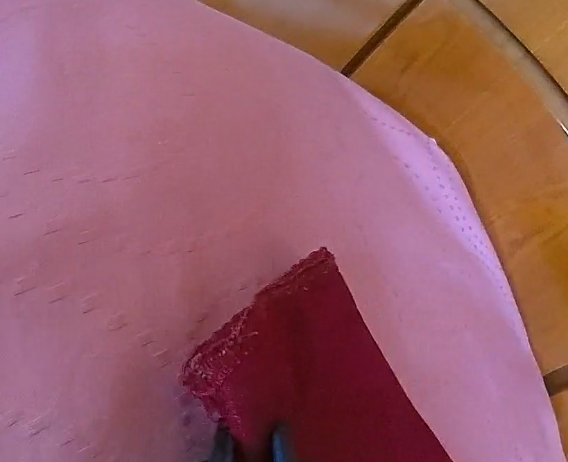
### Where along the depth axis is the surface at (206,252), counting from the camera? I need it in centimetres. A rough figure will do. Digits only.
15

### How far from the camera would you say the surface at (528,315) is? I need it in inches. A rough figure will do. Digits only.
14

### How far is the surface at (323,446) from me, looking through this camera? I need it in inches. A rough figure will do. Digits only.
5

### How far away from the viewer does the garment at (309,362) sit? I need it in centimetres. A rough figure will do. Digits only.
15

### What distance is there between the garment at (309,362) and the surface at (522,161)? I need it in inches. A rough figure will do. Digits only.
12

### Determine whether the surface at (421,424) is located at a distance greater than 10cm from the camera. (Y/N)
Y

